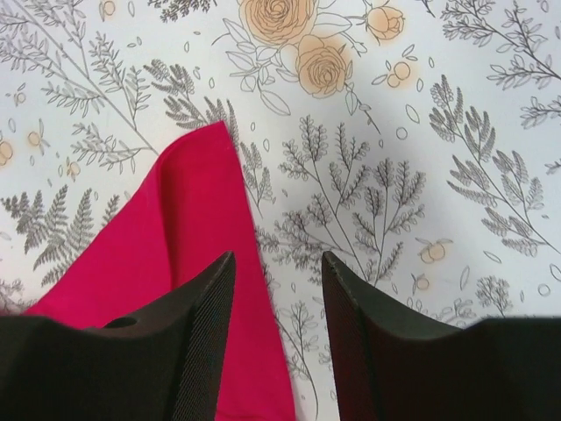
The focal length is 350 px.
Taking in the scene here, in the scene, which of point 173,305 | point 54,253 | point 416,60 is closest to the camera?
point 173,305

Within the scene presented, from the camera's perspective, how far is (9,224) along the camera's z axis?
0.783ft

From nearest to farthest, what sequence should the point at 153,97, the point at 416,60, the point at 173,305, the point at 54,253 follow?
the point at 173,305 → the point at 416,60 → the point at 153,97 → the point at 54,253

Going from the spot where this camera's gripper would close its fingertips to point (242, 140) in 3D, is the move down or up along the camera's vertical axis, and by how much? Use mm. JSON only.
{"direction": "up", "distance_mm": 62}

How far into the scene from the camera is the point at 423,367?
4.8cm

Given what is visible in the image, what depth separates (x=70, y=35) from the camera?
0.206 meters

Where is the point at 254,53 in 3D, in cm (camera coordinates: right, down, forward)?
(-1.5, -9.0, 19.1)

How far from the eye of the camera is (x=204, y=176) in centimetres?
20.5

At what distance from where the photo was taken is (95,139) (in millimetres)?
216

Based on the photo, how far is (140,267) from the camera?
22.0 cm

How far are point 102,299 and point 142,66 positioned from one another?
15.1 centimetres

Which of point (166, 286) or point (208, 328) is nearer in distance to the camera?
point (208, 328)

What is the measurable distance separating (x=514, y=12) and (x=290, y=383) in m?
0.242

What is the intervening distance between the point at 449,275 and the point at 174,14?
0.707ft

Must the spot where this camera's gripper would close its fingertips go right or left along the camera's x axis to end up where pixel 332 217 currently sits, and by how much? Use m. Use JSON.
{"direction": "right", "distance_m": 0.031}

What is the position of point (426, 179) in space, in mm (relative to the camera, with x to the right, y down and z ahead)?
(80, -19, 188)

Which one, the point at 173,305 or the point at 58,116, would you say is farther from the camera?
the point at 58,116

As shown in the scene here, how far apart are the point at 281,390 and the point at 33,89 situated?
251 millimetres

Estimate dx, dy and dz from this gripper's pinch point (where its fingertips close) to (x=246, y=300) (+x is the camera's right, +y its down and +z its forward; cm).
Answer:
(-2.0, 3.5, 6.6)

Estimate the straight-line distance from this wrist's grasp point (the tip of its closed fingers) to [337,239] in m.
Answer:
0.063

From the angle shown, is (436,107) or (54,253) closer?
(436,107)

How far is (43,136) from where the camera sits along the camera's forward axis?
0.222m

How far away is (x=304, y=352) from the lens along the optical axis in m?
0.219

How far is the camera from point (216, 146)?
20.2 centimetres

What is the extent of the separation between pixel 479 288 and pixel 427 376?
173 mm

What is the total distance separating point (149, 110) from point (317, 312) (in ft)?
0.524

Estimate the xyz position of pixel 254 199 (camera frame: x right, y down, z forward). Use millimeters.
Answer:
(-16, -9, 206)
